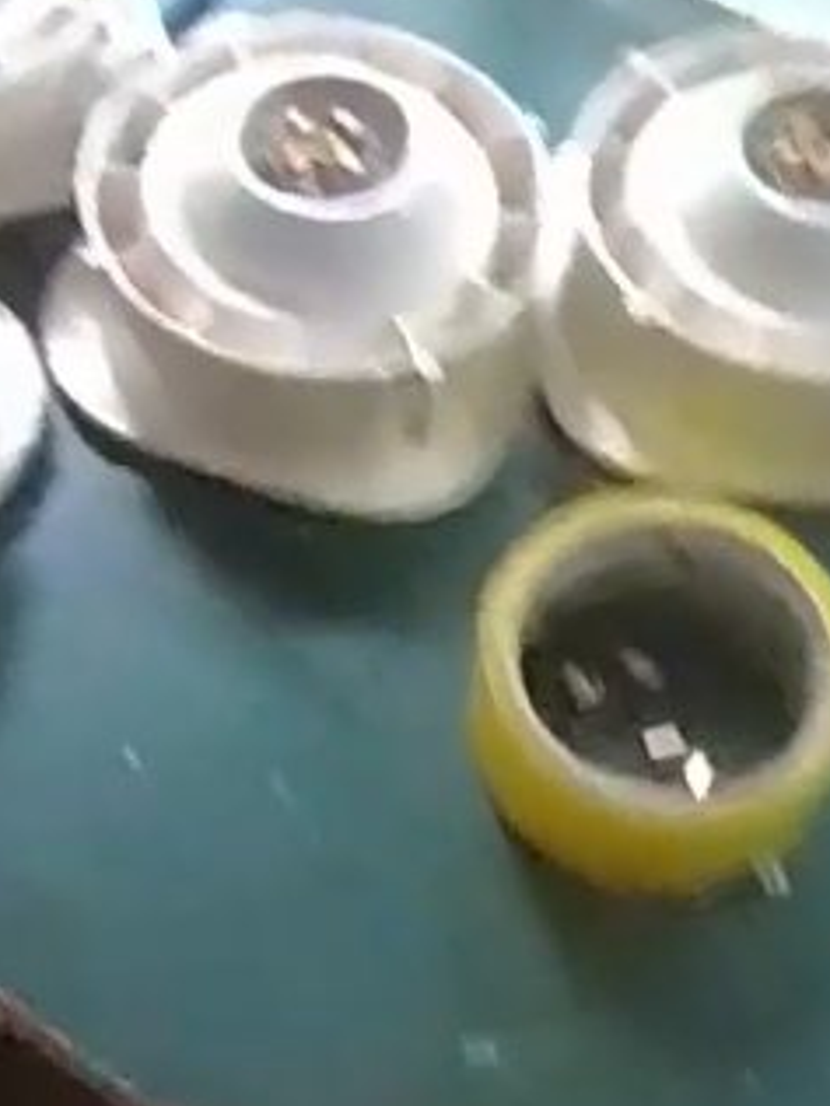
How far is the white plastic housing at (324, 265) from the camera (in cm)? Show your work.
Endpoints: (311, 11), (311, 513)
Physical span ≈ 14.7 cm
Span in the image = 513 - 11 = 502 px
Focal length ≈ 1950 px
Depth = focal length * physical span / span in the image = 1950 * 14.7 / 502 = 57.1 cm
